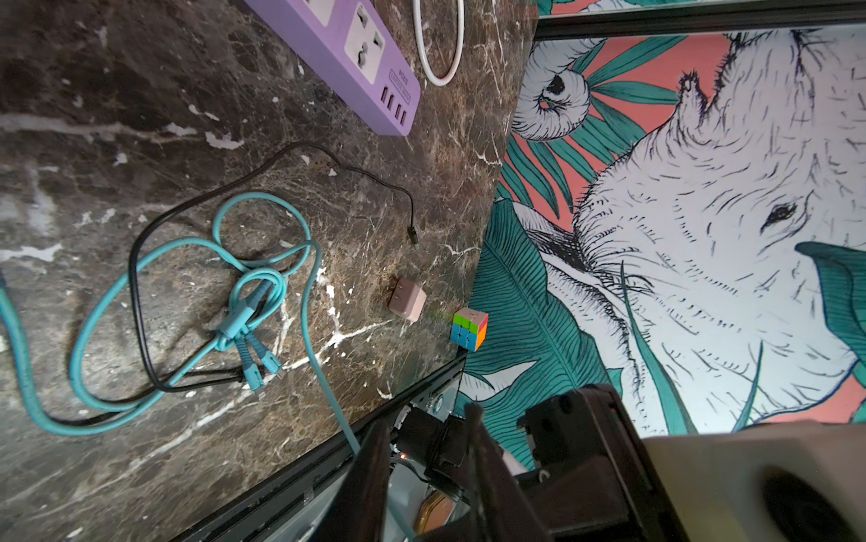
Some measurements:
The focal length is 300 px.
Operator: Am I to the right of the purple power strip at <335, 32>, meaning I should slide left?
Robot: Yes.
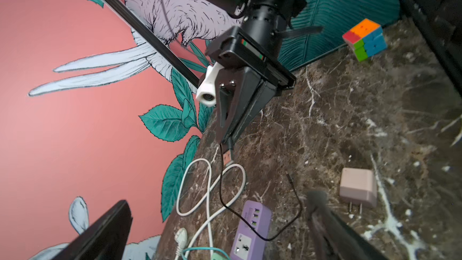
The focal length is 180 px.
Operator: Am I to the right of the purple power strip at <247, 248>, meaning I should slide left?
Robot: No.
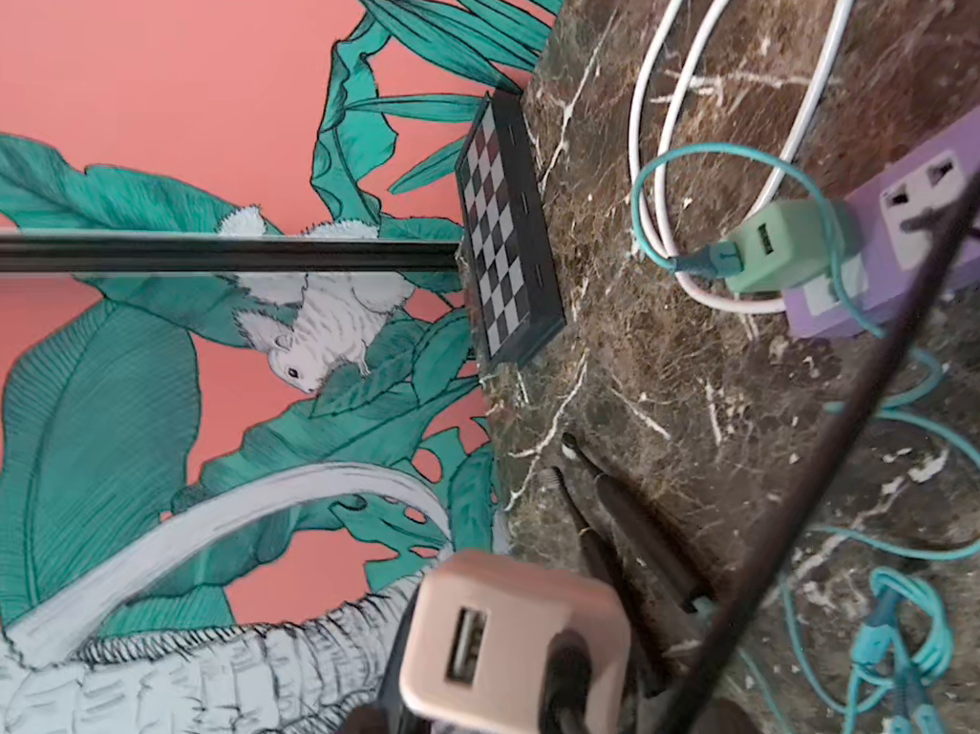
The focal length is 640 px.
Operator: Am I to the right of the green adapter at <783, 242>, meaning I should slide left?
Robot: No.
